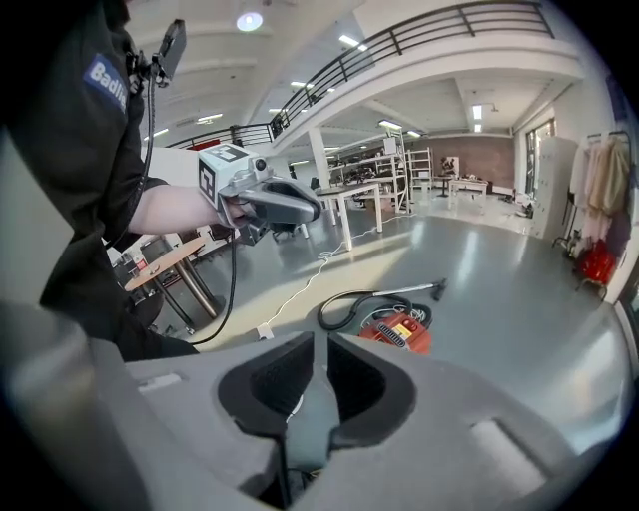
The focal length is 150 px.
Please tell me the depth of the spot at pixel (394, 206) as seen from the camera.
approximately 3.05 m
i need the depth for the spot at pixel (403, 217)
approximately 2.51 m
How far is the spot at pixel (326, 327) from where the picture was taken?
approximately 0.95 m
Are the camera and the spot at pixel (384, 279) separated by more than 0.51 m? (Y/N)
Y
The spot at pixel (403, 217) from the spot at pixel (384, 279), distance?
approximately 1.85 m
